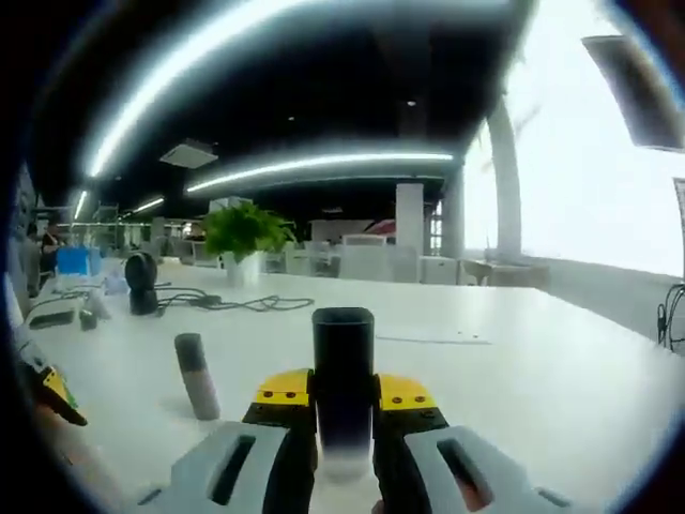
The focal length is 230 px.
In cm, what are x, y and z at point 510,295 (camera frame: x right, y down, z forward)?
(62.0, 11.9, 73.5)

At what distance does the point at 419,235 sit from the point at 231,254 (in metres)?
4.227

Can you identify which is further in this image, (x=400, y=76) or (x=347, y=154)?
(x=347, y=154)

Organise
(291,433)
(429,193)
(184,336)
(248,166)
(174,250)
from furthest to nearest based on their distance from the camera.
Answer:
1. (429,193)
2. (248,166)
3. (174,250)
4. (184,336)
5. (291,433)

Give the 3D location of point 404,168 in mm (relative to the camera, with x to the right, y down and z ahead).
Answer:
(1025, -1923, 4172)

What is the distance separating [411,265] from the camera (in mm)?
1206

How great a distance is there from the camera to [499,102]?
5.420 feet

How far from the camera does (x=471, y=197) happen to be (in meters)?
3.180

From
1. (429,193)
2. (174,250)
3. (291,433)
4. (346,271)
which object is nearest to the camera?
(291,433)

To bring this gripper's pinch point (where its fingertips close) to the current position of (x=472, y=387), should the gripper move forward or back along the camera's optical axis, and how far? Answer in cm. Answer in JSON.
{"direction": "forward", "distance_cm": 8.5}

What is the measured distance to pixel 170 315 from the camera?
1.243 feet

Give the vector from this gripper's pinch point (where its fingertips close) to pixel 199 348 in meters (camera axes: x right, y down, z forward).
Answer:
(-0.135, 0.012, 0.016)

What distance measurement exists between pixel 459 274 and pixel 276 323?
2.269 metres

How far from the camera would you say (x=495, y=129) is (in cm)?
196.6

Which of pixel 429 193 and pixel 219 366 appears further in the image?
pixel 429 193

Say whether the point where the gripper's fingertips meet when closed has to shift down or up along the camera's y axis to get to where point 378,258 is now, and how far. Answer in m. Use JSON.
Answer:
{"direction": "up", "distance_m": 0.090}

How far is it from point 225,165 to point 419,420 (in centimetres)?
471.7

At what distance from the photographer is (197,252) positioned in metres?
2.766

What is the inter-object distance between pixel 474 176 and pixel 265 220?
132.70 inches

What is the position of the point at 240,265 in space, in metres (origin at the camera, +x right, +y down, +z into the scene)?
(-0.403, 0.000, 0.744)

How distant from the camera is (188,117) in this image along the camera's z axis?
1.958 m

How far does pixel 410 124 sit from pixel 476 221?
169.9 centimetres

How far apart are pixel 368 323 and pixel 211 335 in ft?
1.167

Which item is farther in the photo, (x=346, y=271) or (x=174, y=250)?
(x=174, y=250)

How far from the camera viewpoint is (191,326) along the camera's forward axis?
34.8 centimetres

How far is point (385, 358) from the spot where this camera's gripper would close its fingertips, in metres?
0.198

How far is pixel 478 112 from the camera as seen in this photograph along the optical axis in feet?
7.190
